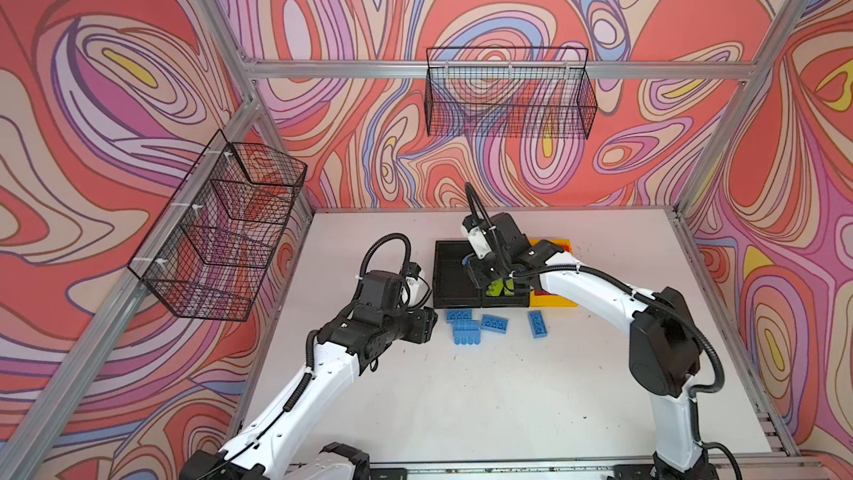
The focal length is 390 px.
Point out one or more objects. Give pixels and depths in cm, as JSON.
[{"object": "blue lego brick", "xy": [539, 329], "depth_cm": 95.6}]
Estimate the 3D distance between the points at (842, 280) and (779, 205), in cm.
22.1
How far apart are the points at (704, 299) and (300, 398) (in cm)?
99.6
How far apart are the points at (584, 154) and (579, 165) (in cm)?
3.8
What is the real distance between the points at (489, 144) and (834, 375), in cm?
91.9
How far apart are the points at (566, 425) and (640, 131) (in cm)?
78.5
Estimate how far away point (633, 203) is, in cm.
128.7
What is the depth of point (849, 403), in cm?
70.2
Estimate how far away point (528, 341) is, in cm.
95.4
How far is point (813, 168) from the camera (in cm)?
78.5
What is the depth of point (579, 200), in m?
1.283
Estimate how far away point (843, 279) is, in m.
0.713
